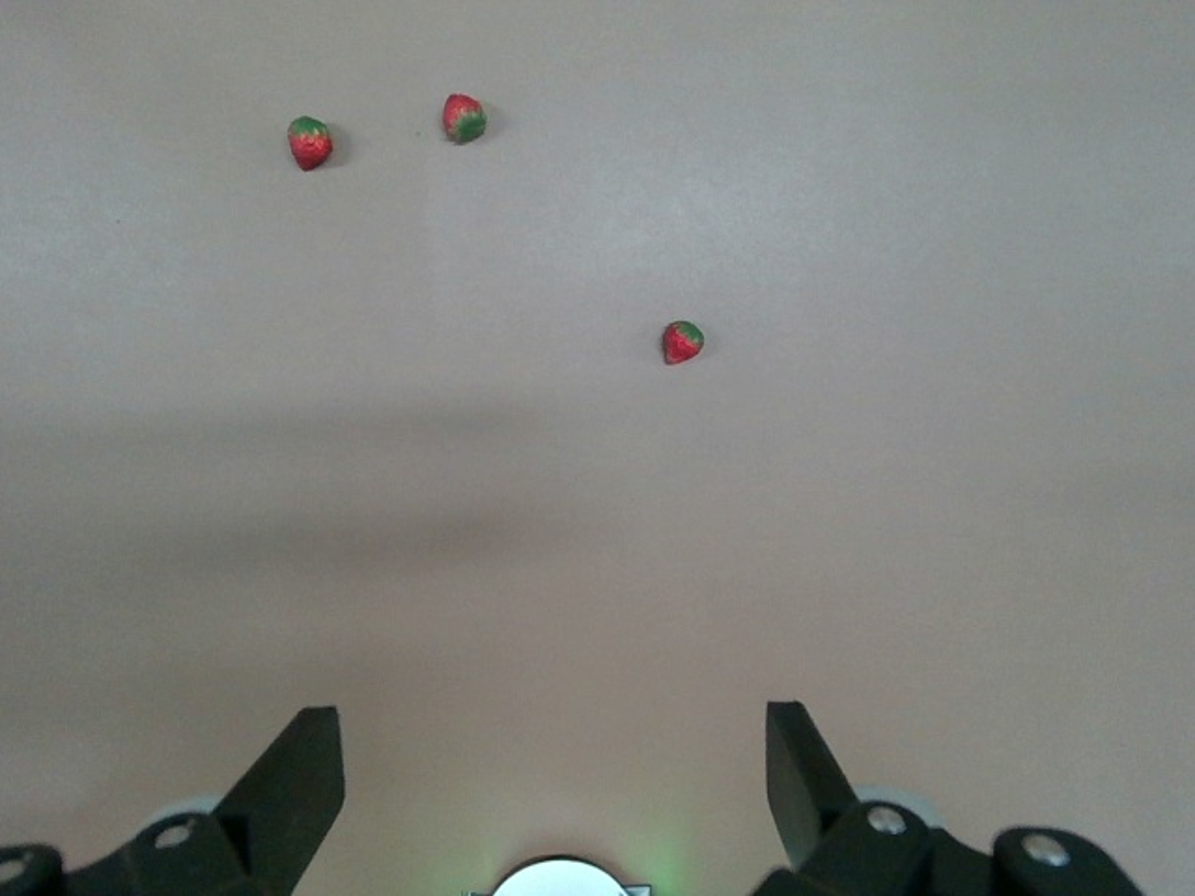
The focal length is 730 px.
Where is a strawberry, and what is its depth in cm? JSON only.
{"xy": [462, 111], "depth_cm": 54.3}
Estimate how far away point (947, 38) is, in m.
0.57
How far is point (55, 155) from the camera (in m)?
0.56
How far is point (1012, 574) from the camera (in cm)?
67.5
